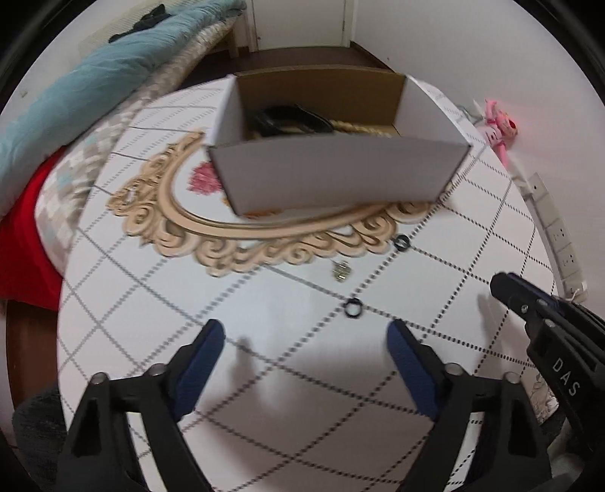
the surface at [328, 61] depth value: 1.267 m
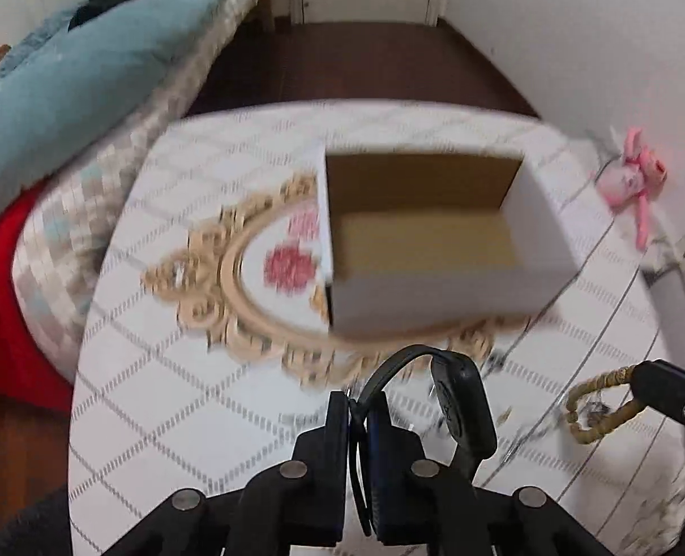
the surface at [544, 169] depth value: 0.353 m
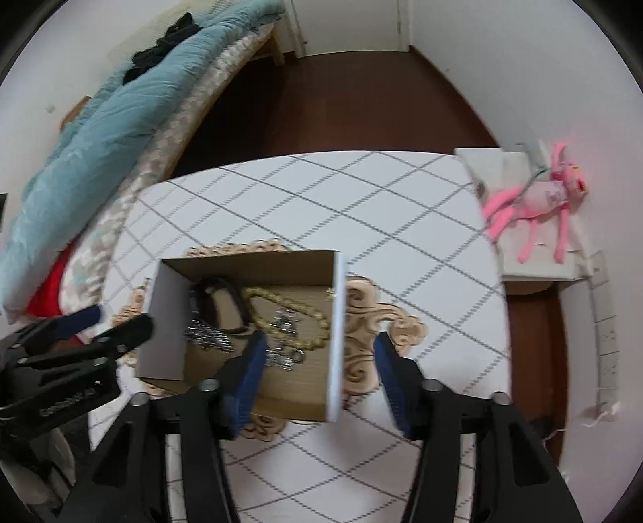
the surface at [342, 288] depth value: 0.165 m
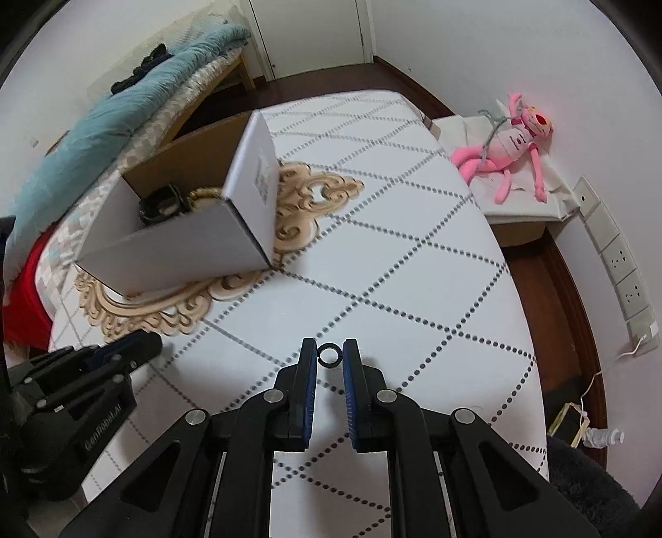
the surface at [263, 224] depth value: 0.168 m
